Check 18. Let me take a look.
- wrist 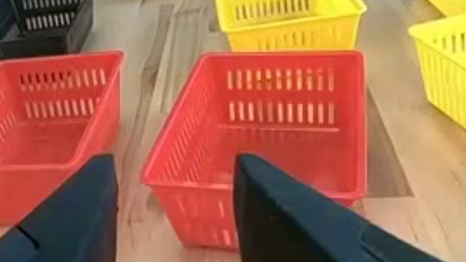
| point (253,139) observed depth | 42.4 centimetres |
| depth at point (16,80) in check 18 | 45.1 centimetres |
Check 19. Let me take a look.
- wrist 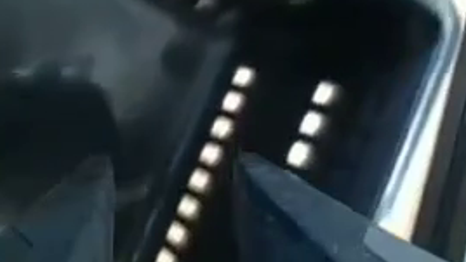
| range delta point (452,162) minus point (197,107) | 5.3 centimetres |
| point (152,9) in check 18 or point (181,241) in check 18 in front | point (181,241) in check 18 |
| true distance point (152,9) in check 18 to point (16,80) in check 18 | 25.3 centimetres |
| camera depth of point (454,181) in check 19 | 23.6 centimetres |
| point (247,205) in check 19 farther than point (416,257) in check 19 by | 2.5 centimetres |
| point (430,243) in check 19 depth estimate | 23.4 centimetres |
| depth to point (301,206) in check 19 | 8.5 centimetres |
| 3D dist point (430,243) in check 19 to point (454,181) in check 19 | 2.6 centimetres |
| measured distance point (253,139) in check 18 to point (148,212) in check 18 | 10.4 centimetres |
